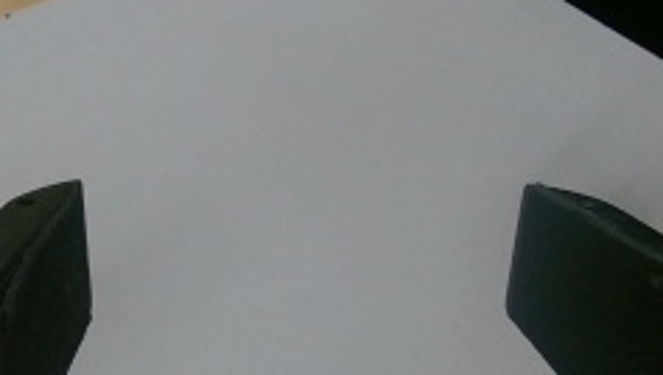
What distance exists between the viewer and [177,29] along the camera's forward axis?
0.388 meters

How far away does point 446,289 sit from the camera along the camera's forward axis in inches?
12.70

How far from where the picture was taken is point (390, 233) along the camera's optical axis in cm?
33.5

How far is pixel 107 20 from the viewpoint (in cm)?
37.3

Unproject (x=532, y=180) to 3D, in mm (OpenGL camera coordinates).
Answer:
(122, 4, -399)

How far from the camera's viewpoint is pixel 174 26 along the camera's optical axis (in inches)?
15.31

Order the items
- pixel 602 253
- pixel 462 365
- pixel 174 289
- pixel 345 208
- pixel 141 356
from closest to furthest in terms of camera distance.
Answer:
pixel 602 253 → pixel 141 356 → pixel 174 289 → pixel 462 365 → pixel 345 208

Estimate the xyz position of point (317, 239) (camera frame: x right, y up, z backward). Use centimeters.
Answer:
(-0.8, -2.7, -31.7)

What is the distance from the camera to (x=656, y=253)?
0.263 feet

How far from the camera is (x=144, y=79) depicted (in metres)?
0.351

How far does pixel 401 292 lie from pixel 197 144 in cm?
13.5

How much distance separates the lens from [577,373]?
0.091 meters

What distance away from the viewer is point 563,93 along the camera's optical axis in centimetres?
46.8

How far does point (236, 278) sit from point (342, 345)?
5.9 centimetres

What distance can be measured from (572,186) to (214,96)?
0.753 ft

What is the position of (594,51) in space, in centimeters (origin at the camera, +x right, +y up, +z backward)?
(20.3, 10.6, -51.6)

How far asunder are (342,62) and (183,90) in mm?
115

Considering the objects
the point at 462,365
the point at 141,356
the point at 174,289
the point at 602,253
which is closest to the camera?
the point at 602,253

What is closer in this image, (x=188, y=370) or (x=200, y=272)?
(x=188, y=370)

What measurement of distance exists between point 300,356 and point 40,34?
0.245 m

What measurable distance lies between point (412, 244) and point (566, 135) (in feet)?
0.543

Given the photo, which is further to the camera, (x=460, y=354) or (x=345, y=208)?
(x=345, y=208)
